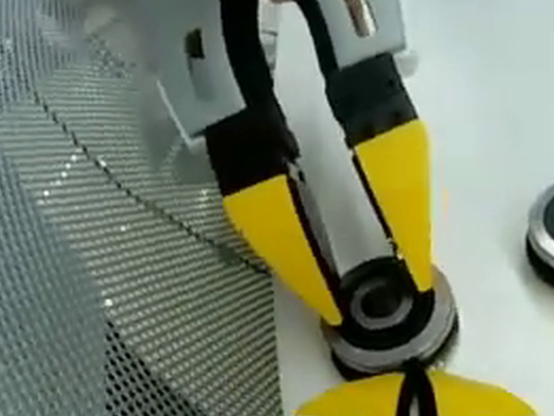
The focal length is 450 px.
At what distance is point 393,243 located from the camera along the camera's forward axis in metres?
0.124

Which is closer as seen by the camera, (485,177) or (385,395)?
(385,395)

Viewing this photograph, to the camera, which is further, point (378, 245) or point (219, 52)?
point (378, 245)

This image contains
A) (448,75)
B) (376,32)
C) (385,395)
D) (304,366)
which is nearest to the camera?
(385,395)

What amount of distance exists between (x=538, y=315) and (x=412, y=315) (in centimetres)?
4.2

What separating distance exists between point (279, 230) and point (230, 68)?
0.160 feet

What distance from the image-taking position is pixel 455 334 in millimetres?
126

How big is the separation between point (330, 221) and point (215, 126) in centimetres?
8.0

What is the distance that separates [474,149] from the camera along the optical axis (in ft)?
0.617

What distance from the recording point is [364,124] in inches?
4.72

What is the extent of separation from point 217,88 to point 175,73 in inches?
0.60

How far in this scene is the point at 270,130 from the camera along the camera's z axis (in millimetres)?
129

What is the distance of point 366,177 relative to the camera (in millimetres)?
121

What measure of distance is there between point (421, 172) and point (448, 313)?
42 millimetres

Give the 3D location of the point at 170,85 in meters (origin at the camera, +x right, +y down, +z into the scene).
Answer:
(-0.034, -0.036, 0.134)

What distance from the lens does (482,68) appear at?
0.770 feet

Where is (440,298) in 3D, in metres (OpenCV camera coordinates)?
(0.047, 0.028, 0.125)

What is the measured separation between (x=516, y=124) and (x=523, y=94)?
28 mm

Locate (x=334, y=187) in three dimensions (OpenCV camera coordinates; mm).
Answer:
(27, -9, 209)

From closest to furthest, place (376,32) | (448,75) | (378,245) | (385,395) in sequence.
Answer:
1. (385,395)
2. (376,32)
3. (378,245)
4. (448,75)

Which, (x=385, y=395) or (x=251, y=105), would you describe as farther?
(x=251, y=105)

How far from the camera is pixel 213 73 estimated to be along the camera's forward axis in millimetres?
130

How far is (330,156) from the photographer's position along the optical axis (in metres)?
0.230
